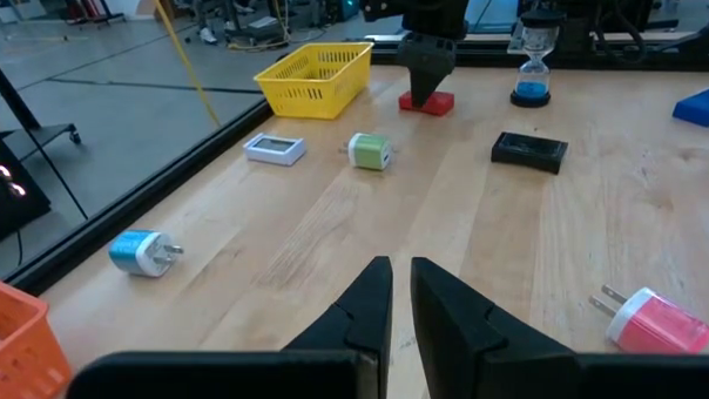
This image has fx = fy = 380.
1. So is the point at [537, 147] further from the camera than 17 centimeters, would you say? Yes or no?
yes
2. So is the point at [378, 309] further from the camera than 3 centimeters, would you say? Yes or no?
yes
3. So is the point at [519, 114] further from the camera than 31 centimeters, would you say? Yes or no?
yes
